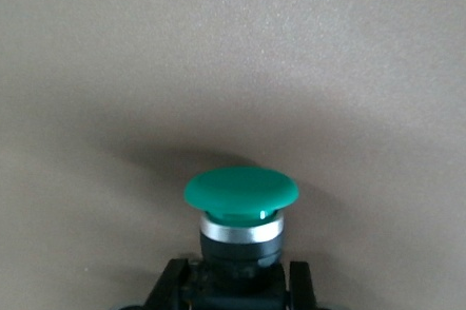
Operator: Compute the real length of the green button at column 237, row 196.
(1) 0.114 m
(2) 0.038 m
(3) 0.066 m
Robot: 2
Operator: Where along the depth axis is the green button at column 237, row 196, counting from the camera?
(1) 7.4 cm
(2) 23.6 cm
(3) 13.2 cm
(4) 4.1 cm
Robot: 3
